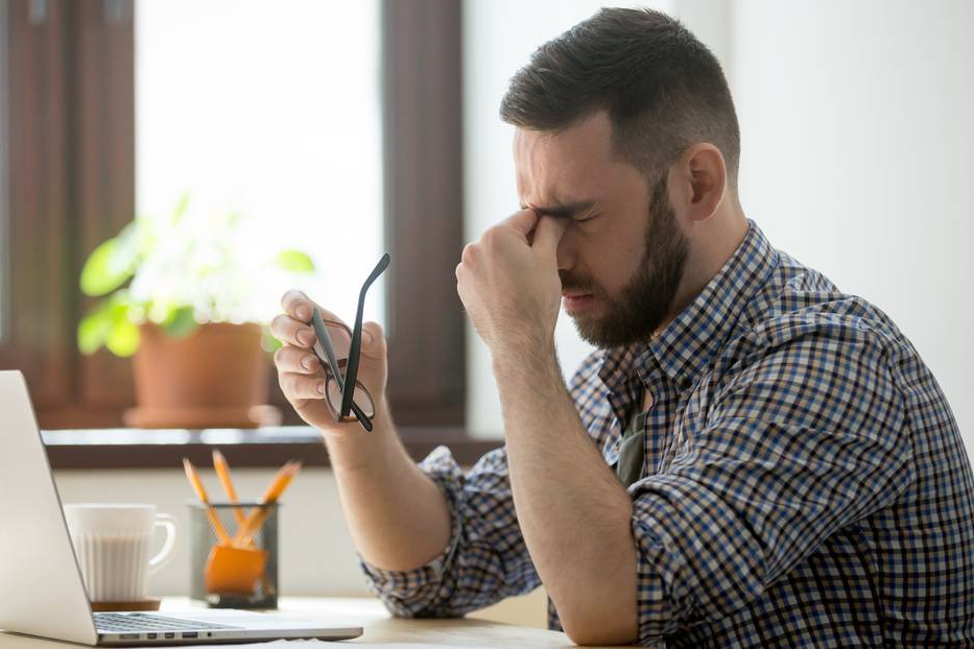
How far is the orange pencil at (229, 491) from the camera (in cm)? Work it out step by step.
Edge pixels: (213, 449), (243, 521)
True span across the view: about 7.6 cm
Apparent span = sqrt((243 - 213)^2 + (521 - 449)^2) = 78 px
Focal length: about 3020 px
Distance from the camera = focal length * true span / apparent span = 3020 * 7.6 / 78 = 294.3 cm
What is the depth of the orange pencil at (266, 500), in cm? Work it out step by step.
Edge pixels: (293, 461), (238, 546)
True span across the view: about 9.7 cm
Apparent span = sqrt((293 - 238)^2 + (546 - 461)^2) = 101 px
Distance from the camera = focal length * true span / apparent span = 3020 * 9.7 / 101 = 290.0 cm
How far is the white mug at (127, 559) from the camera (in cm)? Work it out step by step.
Edge pixels: (68, 530), (176, 530)
True span across the view: about 10.0 cm
Apparent span = 176 - 68 = 108 px
Distance from the camera = focal length * true span / apparent span = 3020 * 10.0 / 108 = 279.6 cm
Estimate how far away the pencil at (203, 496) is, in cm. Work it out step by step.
Edge pixels: (184, 458), (225, 543)
True span across the view: about 9.1 cm
Apparent span = sqrt((225 - 184)^2 + (543 - 458)^2) = 94 px
Distance from the camera = focal length * true span / apparent span = 3020 * 9.1 / 94 = 292.4 cm
